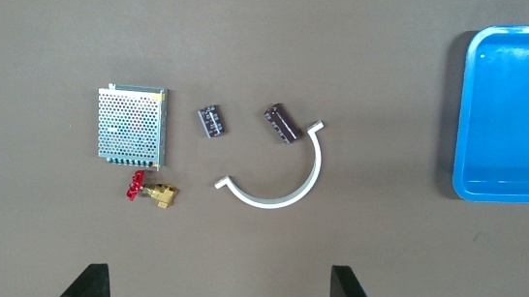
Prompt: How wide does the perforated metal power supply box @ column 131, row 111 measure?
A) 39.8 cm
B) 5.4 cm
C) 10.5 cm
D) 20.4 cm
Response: C

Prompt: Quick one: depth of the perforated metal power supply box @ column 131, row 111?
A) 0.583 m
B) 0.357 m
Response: A

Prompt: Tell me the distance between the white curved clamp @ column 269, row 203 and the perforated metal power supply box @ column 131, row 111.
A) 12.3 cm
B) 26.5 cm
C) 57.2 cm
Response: B

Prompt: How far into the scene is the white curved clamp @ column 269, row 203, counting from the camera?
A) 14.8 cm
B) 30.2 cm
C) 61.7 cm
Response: C

